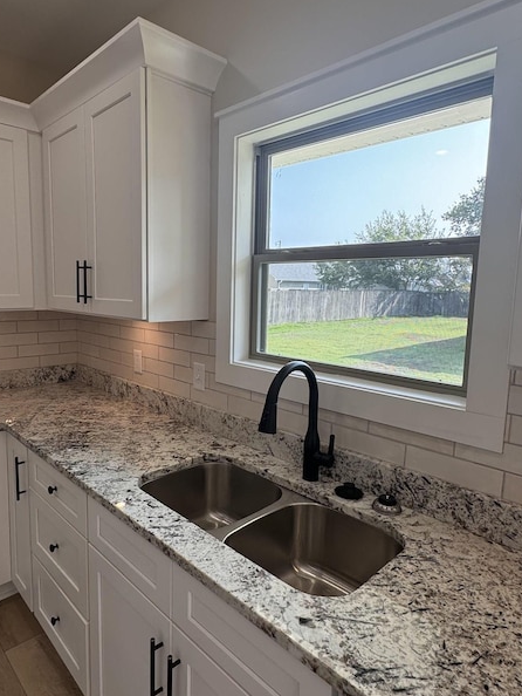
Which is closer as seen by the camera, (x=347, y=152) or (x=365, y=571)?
(x=365, y=571)

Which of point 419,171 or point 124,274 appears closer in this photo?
point 419,171

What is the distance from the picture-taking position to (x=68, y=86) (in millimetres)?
1893

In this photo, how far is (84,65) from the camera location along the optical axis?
1721 mm

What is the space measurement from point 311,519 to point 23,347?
2075 millimetres

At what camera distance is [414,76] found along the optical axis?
50.3 inches

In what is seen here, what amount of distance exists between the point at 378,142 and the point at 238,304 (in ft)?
2.52

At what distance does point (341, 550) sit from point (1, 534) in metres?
1.66

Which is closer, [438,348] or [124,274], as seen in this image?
[438,348]

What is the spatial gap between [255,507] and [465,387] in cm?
81

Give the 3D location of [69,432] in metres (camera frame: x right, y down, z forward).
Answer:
(-0.82, 0.36, 1.87)

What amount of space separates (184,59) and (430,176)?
39.8 inches

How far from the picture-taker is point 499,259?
117 cm

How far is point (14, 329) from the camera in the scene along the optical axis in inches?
101

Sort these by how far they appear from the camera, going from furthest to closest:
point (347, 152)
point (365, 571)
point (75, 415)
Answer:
1. point (75, 415)
2. point (347, 152)
3. point (365, 571)

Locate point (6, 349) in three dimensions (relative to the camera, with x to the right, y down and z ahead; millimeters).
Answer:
(-1508, 9, 2551)

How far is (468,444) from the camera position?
1250 mm

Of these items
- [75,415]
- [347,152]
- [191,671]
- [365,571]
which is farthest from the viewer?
[75,415]

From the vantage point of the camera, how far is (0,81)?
237 cm

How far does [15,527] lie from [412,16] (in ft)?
8.14

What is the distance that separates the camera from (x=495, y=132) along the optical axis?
45.3 inches

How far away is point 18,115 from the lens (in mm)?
2174

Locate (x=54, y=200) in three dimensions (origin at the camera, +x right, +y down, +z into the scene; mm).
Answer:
(-1051, -746, 2198)
